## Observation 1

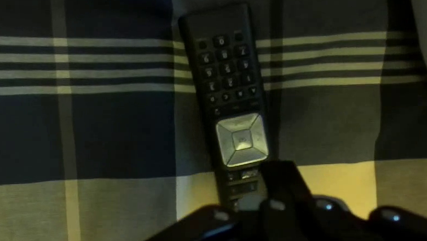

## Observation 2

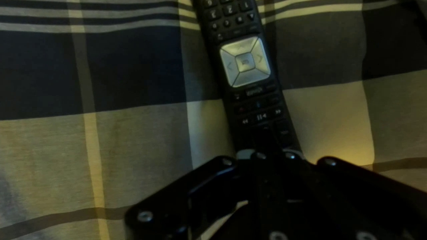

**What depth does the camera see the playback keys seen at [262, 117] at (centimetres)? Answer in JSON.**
{"estimate_cm": 19.1}

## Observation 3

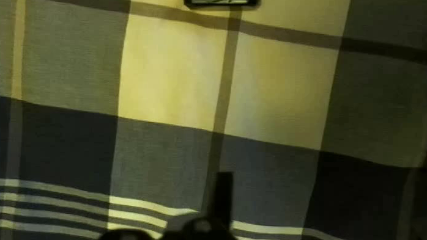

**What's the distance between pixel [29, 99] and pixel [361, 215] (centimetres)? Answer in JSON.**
{"estimate_cm": 26.4}

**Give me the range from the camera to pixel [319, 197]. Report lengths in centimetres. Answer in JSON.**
{"estimate_cm": 33.0}

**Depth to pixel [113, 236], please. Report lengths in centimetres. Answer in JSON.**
{"estimate_cm": 11.3}

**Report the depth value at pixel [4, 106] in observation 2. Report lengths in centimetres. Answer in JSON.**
{"estimate_cm": 17.6}

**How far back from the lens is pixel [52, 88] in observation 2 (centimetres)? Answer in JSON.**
{"estimate_cm": 18.3}

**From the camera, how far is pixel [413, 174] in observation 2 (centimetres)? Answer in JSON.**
{"estimate_cm": 21.0}

